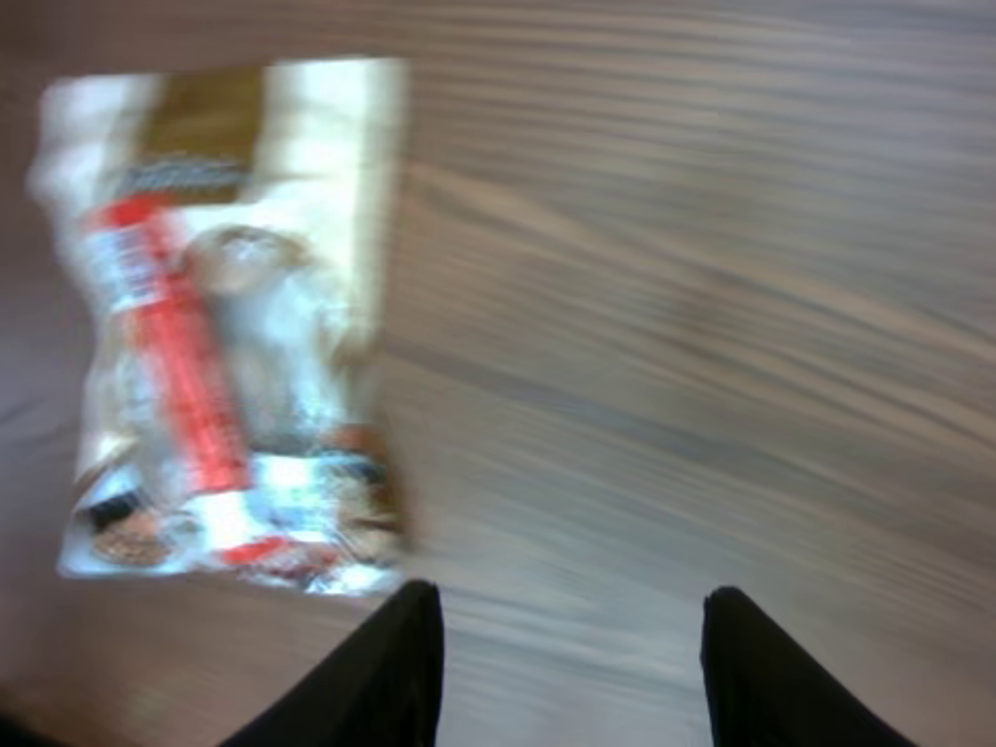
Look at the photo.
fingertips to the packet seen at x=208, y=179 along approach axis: 20.0cm
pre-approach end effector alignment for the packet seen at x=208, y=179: left by 14.8cm, up by 3.0cm
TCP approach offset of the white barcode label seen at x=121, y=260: 20.5cm
